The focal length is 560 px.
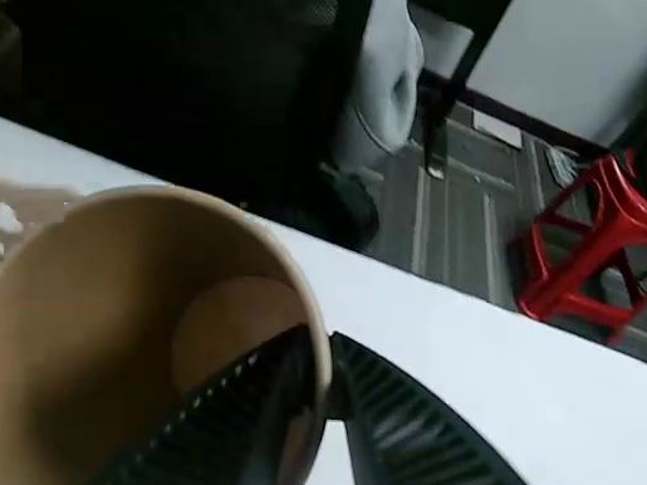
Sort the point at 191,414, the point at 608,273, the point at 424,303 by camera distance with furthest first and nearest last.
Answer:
1. the point at 608,273
2. the point at 424,303
3. the point at 191,414

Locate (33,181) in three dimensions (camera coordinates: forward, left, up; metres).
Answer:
(0.447, 0.219, 0.046)

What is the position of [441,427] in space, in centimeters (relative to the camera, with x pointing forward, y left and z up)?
(9.7, -2.1, -3.2)

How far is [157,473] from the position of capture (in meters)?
0.088

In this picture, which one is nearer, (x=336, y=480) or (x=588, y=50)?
(x=336, y=480)

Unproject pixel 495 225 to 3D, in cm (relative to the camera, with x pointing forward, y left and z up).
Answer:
(158.7, -48.9, 4.9)

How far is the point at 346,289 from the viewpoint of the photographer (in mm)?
460

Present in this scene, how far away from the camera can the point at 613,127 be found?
191.9cm

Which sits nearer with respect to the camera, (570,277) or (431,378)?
(431,378)

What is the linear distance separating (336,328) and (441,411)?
33.3 cm

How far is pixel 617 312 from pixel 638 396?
3.417 ft

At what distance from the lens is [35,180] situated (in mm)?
448

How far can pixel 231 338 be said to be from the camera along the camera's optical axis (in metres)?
0.189

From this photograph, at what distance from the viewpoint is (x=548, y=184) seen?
1792 millimetres

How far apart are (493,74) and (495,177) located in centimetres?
39.8

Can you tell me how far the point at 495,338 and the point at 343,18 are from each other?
1.065 feet

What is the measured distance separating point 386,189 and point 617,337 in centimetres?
75.1

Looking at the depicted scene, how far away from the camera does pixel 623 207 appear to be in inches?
49.16

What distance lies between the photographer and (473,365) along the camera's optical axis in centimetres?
44.7

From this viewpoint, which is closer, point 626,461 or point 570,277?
point 626,461

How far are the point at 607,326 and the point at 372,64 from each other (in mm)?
1216

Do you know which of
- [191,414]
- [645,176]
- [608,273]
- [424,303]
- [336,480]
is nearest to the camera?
[191,414]

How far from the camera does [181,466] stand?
89 millimetres
